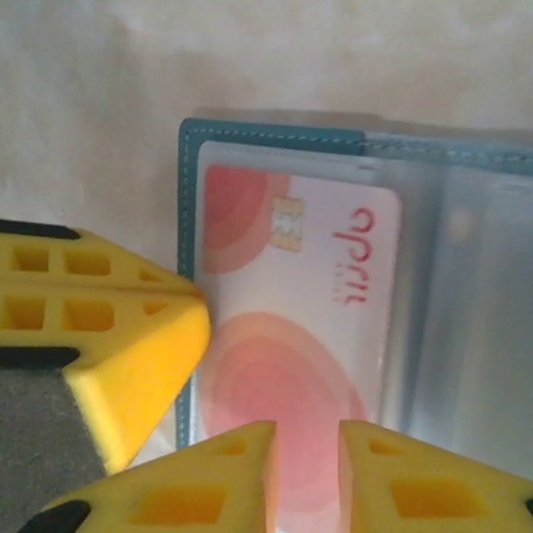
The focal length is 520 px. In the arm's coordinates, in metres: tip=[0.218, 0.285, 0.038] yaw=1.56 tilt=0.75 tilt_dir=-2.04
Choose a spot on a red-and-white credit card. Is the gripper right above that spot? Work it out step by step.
Red-and-white credit card: pixel (280, 310)
Where the gripper would land: (363, 411)
Gap right in the picture ≈ -0.022 m
Gap up in the picture ≈ 0.018 m
Picture right, in the arm's axes = (cos(yaw), sin(yaw)) = (cos(1.56), sin(1.56)) = (0.011, 1.000)
Picture up, in the arm's axes = (-sin(yaw), cos(yaw)) = (-1.000, 0.011)
Move = gap right × picture right + gap up × picture up = -0.022 × (0.011, 1.000) + 0.018 × (-1.000, 0.011) = (-0.018, -0.022) m
Goal = tip + move = (0.218, 0.285) + (-0.018, -0.022) = (0.200, 0.263) m
Distance to move = √((-0.018)² + (-0.022)²) = 0.028 m
Lined up (within 0.02 m)? 0.028 ≥ 0.02, so no
